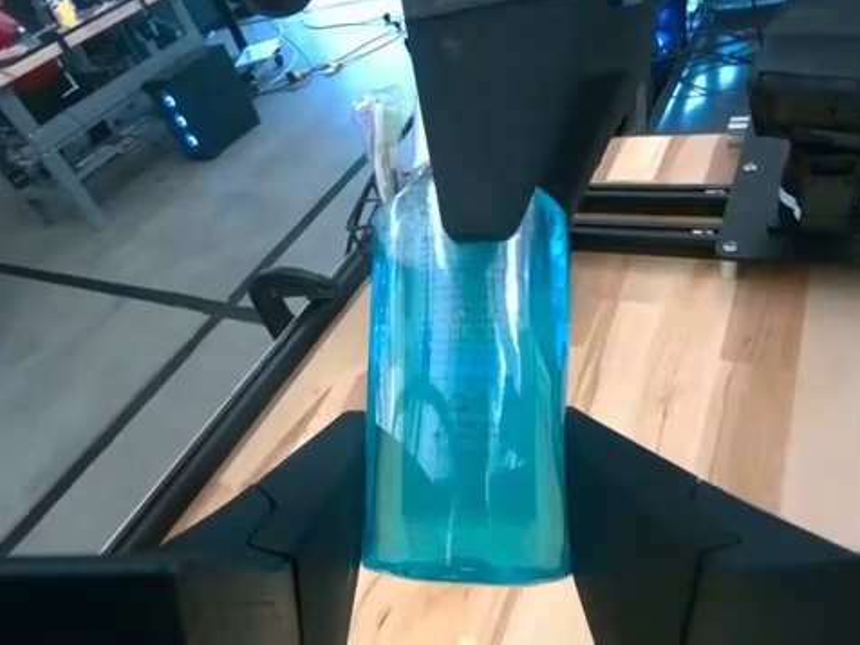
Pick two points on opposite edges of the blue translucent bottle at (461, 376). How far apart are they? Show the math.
True size ≈ 3.3 cm
Edges: (369, 376), (564, 376)
Size in the image = 564 - 369 = 195 px
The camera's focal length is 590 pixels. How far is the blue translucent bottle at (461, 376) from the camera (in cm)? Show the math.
Distance = focal length · true size / size in the image = 590 · 3.3 / 195 = 10.0 cm
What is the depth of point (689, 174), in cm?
53.4
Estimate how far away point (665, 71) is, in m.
2.13
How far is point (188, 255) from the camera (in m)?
2.59
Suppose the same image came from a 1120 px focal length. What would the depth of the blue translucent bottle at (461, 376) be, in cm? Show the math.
Distance = focal length · true size / size in the image = 1120 · 3.3 / 195 = 19.0 cm
